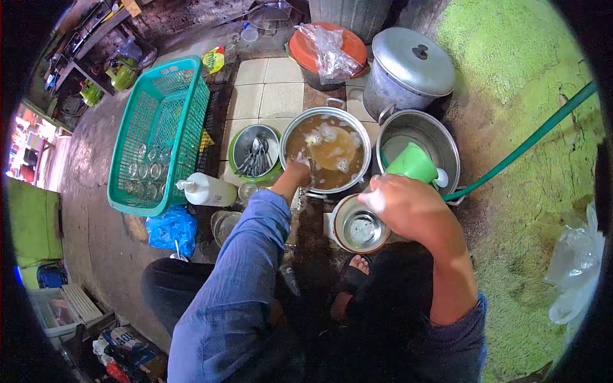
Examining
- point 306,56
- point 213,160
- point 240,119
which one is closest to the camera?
point 306,56

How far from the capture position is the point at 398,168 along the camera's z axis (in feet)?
1.676

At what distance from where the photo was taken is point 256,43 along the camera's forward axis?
0.836 metres

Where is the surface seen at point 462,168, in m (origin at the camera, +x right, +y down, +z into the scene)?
(0.561, -0.070, 0.567)

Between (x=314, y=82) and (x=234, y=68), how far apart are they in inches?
17.42

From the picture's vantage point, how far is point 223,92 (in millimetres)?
812

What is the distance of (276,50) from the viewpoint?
2.788ft

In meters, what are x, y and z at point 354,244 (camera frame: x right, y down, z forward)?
(0.148, 0.197, 0.641)

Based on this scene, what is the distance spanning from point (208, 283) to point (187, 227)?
0.541 m

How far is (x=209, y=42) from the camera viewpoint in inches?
32.85

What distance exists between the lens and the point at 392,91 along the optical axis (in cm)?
58.4

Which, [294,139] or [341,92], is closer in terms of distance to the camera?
[294,139]

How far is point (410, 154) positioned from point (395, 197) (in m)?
0.347

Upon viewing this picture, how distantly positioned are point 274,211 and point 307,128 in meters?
0.379

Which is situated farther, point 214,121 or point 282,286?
point 214,121

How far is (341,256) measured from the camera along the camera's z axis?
70.9 centimetres

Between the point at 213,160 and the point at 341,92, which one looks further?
the point at 341,92

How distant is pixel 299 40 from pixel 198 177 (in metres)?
0.622

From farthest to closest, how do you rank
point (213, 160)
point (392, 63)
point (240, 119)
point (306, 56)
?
1. point (240, 119)
2. point (213, 160)
3. point (306, 56)
4. point (392, 63)

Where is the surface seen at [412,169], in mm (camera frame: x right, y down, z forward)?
(277, -48, 486)

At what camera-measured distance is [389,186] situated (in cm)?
23.8

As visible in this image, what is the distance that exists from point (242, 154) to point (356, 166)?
0.435 m

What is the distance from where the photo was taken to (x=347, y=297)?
52.3 centimetres
